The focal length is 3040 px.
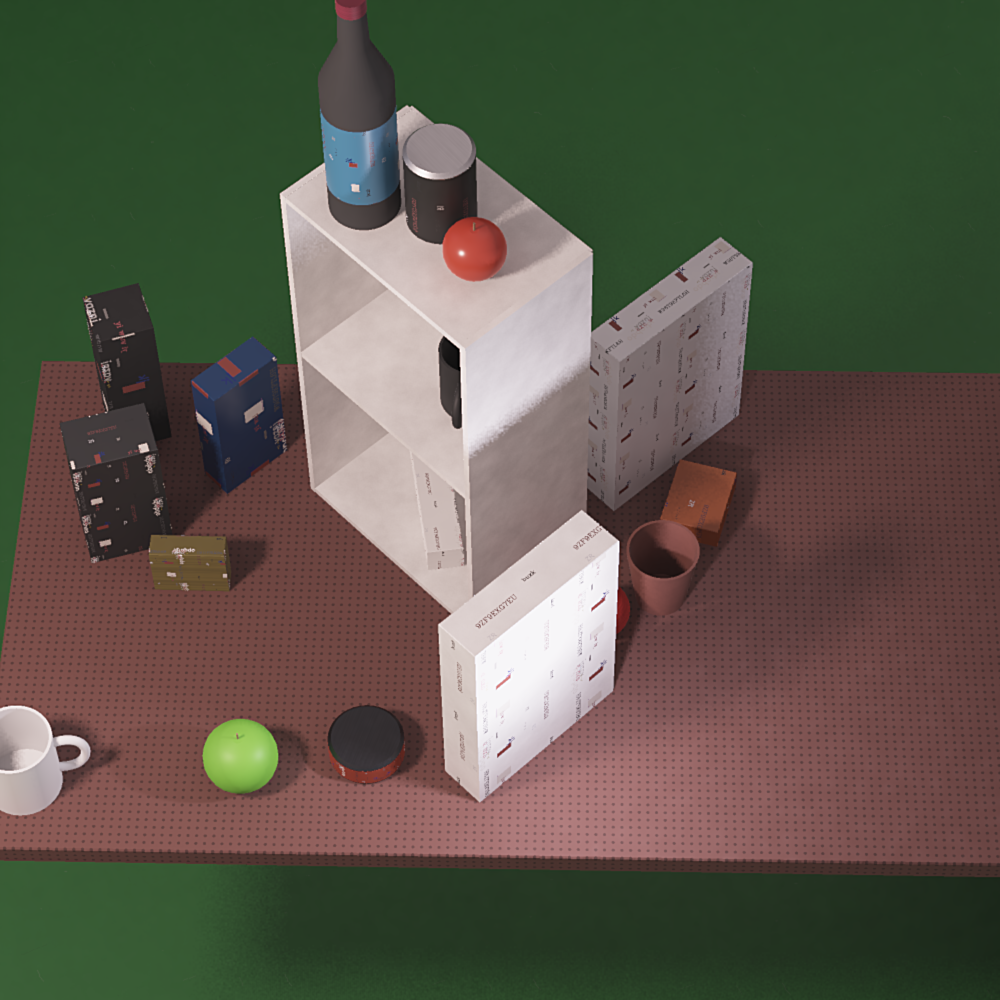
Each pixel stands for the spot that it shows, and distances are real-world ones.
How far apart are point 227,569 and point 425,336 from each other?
1.194 ft

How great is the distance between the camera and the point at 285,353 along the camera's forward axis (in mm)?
4677

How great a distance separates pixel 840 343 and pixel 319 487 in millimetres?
1337

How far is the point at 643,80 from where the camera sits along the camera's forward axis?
4996 millimetres

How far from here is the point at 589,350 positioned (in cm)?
324.0

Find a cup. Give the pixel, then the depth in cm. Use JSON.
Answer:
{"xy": [662, 565], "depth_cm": 350.4}

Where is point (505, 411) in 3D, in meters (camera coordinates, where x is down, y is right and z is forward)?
(-0.093, 0.006, 3.188)

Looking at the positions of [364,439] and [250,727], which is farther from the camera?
[364,439]

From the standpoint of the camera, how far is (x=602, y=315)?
15.466ft

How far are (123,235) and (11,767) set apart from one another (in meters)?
1.61

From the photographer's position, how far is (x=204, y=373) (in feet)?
11.36

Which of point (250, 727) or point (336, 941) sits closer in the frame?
point (250, 727)

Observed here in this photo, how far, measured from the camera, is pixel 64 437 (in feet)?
11.18

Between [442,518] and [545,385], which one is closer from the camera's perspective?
[545,385]

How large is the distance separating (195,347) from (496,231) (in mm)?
1692

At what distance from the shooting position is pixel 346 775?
3.35m

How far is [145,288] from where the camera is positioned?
475.4 cm

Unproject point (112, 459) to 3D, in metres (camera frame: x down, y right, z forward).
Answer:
(-0.045, -0.432, 3.390)
